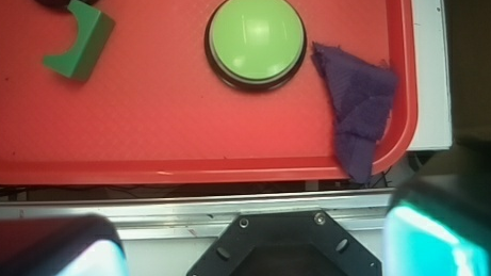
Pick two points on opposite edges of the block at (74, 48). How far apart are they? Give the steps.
Physical size ≈ 5.9 cm
Edges: (62, 74), (95, 7)
Size in the image = √((95 - 62)² + (74 - 7)²) = 75 px
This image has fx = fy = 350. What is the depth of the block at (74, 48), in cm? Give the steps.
Depth = focal length · physical size / size in the image = 350 · 5.9 / 75 = 27.5 cm
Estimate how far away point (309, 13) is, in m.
0.307
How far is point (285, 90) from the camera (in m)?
0.301
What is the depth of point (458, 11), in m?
0.315
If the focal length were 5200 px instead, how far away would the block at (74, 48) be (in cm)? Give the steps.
Depth = focal length · physical size / size in the image = 5200 · 5.9 / 75 = 409.1 cm
